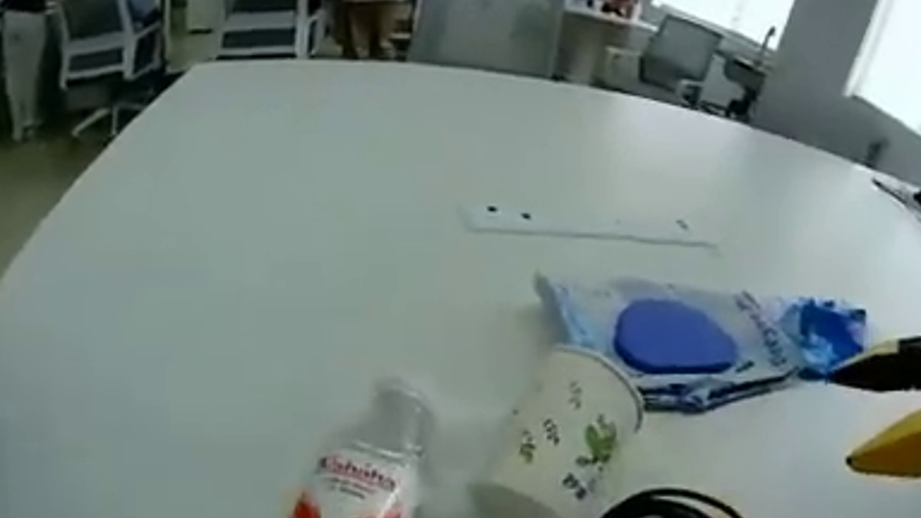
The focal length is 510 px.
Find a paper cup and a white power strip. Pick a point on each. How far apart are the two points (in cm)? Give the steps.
Paper cup: at (564, 432), depth ≈ 22.7 cm
White power strip: at (485, 219), depth ≈ 47.0 cm
Offset across the image ≈ 15.9 cm
Depth offset = 47.0 - 22.7 = 24.3 cm
Distance = √(offset across the image² + depth offset²) = √(15.9² + 24.3²) = 29.0 cm
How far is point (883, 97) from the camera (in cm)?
206.1
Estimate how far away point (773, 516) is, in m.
0.28
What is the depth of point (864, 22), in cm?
200.6
